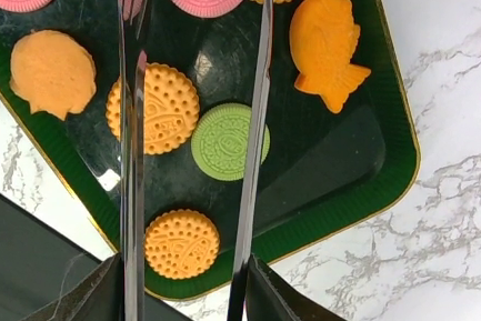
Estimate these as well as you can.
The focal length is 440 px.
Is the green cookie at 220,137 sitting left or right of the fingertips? Easy: right.
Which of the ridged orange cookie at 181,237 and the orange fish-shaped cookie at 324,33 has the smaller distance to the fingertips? Should be the ridged orange cookie.
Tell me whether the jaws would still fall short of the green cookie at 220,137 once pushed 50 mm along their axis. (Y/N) Y.
